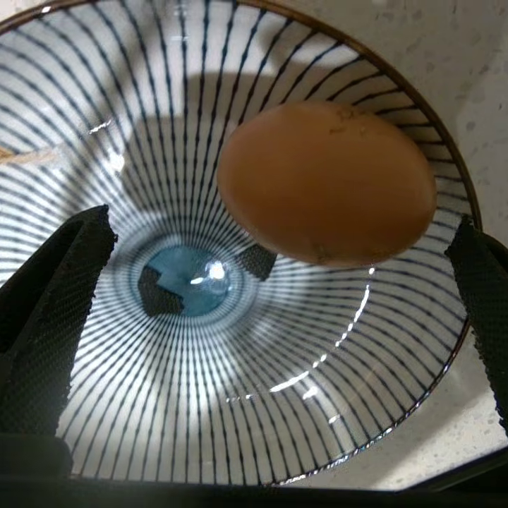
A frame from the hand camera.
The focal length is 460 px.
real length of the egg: 2in.
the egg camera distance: 4in.
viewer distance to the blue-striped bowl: 7in.
